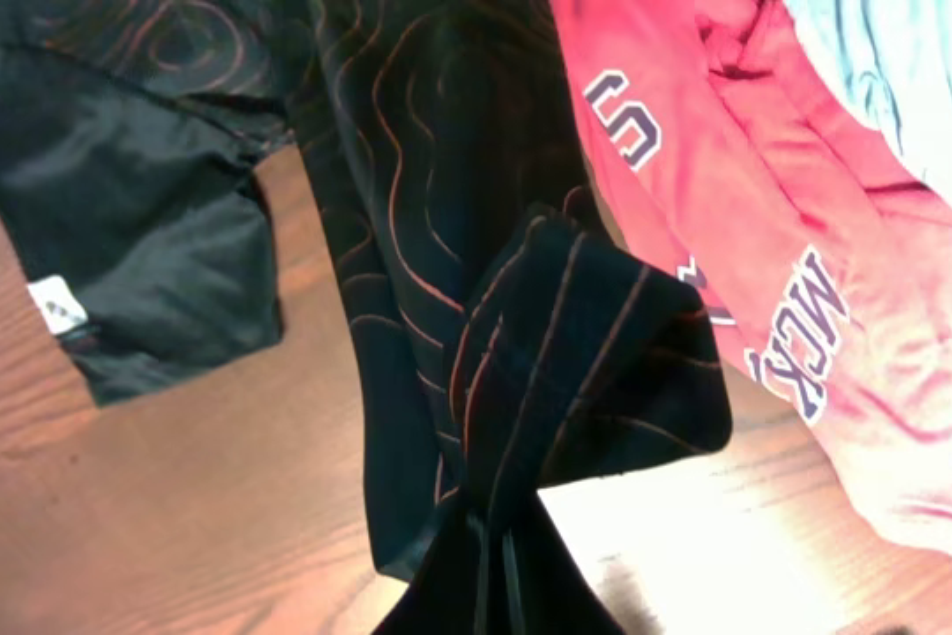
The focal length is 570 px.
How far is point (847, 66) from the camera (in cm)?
29.3
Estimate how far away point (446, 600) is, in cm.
6.1
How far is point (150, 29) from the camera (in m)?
0.349
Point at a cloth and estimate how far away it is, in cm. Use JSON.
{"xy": [762, 194], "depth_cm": 31.0}
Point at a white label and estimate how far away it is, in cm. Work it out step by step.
Position in the image: (64, 314)
Endpoints: (45, 279), (71, 329)
Size in pixels = √((71 − 45)² + (329 − 279)²) = 56 px
True size ≈ 3.8 cm
Depth = focal length × true size ÷ size in pixels = 570 × 3.8 ÷ 56 = 38.7 cm
